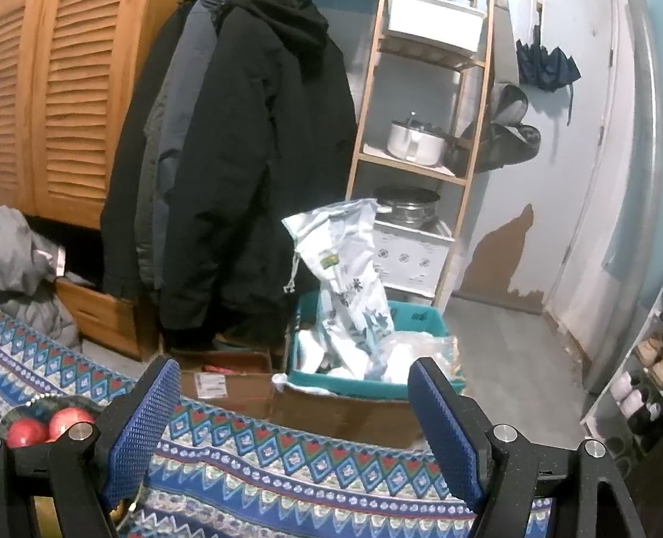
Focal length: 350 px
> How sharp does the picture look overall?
Somewhat soft and grainy
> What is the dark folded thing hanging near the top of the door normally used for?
It looks like an umbrella, which is used to keep off the rain.
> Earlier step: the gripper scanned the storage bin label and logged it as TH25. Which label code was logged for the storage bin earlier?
TH25
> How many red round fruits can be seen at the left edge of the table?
Two red round fruits can be seen there.
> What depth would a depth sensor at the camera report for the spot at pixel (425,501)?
About 38.6 centimeters.
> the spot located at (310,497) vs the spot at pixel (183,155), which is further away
The spot at pixel (183,155).
